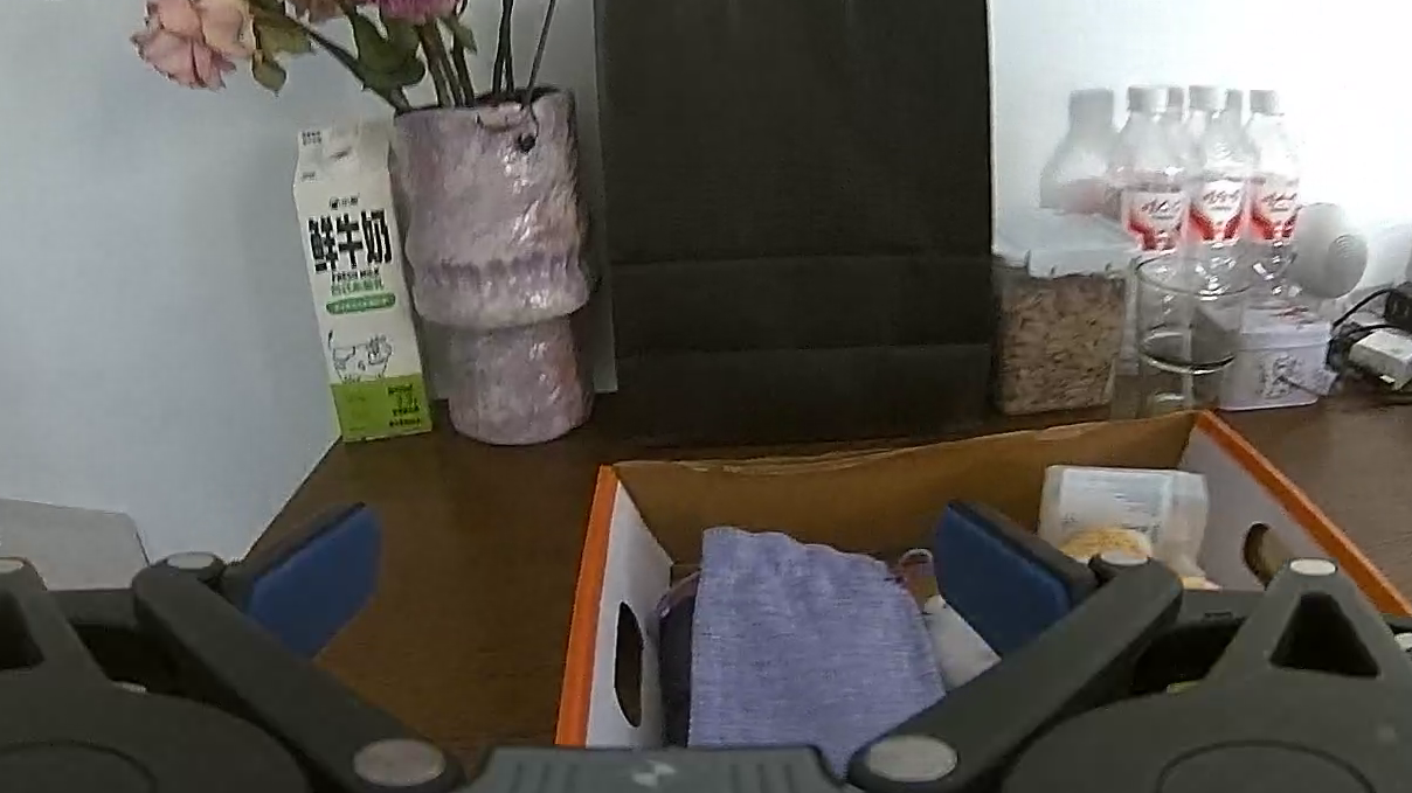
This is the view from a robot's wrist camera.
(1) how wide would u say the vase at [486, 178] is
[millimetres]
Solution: approx. 120 mm
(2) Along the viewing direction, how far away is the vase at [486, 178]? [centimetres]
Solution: approx. 54.7 cm
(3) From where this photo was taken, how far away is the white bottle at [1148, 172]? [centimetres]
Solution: approx. 59.7 cm
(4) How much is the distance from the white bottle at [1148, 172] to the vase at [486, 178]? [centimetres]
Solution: approx. 49.3 cm
